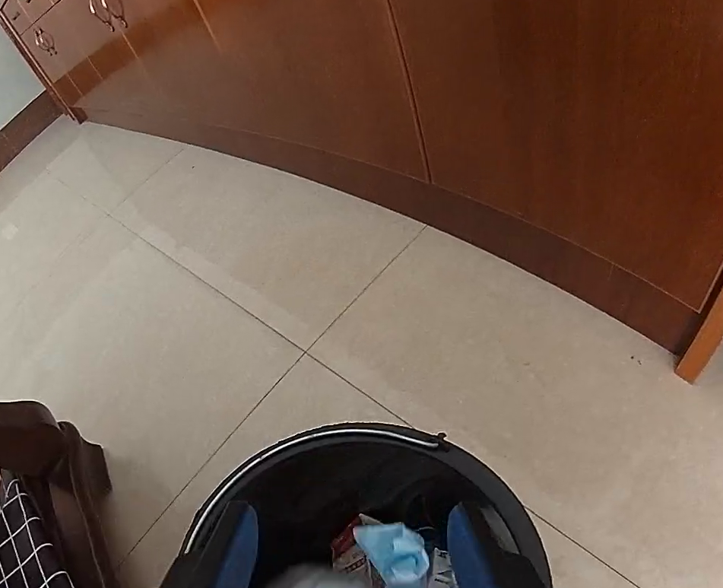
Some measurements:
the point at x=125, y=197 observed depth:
109.7 cm
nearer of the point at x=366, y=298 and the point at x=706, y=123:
The point at x=706, y=123
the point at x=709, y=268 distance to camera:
37.1 cm
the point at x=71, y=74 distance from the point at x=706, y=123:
178.5 cm
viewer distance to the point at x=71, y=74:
131.5 cm
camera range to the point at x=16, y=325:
92.7 cm
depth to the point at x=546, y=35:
34.0 cm
